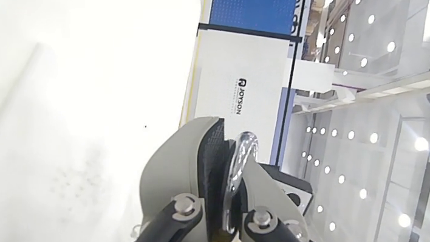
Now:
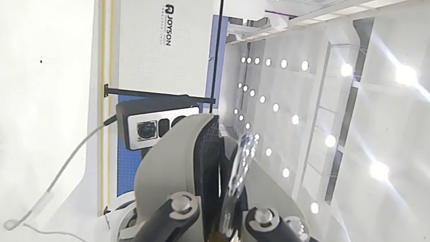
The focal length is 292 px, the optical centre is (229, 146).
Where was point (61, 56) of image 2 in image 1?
[159, 122]
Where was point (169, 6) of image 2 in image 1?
[242, 80]
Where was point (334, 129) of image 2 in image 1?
[409, 207]
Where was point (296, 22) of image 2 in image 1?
[364, 94]
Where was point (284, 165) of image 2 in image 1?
out of view
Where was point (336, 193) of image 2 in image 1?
out of view
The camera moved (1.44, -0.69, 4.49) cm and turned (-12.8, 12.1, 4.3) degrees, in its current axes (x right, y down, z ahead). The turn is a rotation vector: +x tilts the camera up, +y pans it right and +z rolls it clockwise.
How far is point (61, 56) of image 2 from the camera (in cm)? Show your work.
Match in image 1: (159, 122)
Lens distortion: too large to triangulate
Depth by eye ≈ 47.7 cm
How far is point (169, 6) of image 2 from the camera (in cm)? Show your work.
Match in image 1: (242, 80)
Lens distortion: small
With the camera's turn undone = (242, 80) rotated by (12.8, -12.1, -4.3) degrees = (170, 6)
Parallax in x = 170 - 169 = 1 px, too small to triangulate
Depth by eye ≈ 294.9 cm
